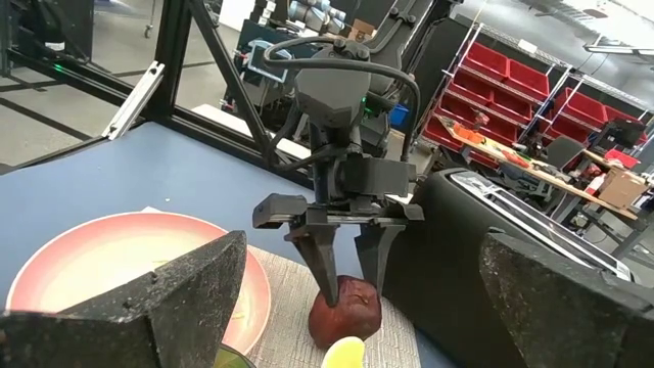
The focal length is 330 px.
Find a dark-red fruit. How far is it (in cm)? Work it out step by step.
Location: (348, 320)
Opposite edges: (309, 317), (380, 301)
Size in the image = √((380 − 309)² + (317 − 301)²) = 73 px
Physical size ≈ 6.8 cm
Distance = focal length × physical size ÷ size in the image = 330 × 6.8 ÷ 73 = 30.7 cm
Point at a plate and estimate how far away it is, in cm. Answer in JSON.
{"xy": [119, 245], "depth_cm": 31.1}
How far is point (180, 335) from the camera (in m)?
0.069
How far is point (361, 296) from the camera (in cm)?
30.7
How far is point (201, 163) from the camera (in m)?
0.527
